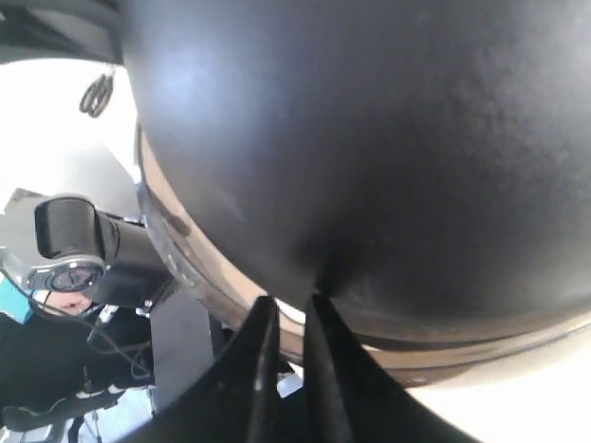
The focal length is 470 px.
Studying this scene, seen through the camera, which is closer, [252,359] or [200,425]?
[200,425]

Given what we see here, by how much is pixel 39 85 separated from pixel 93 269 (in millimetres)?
522

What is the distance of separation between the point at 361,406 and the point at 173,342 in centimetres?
56.4

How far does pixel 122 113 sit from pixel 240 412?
81.2 cm

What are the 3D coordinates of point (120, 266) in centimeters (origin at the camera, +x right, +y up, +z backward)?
(-19.7, -5.0, -53.4)

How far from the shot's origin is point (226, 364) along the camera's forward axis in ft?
0.276

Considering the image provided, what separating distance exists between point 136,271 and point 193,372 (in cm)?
13.7

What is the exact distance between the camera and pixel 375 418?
68mm

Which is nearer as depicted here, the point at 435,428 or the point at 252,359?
the point at 435,428

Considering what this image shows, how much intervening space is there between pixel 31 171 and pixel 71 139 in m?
0.108

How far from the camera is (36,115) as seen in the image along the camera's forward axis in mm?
869

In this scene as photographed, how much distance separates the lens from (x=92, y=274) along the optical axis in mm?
497

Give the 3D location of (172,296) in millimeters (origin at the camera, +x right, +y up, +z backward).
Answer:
(-161, -97, -617)

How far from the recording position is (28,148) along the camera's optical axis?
90.2 cm

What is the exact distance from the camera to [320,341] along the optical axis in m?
0.097

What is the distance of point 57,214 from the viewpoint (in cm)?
51.1

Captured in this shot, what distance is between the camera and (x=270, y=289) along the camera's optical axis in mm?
138

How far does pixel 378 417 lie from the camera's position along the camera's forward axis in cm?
6.9

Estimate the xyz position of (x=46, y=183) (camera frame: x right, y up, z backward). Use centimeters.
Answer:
(-49.8, 7.6, -94.1)

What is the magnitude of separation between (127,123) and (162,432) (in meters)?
0.791
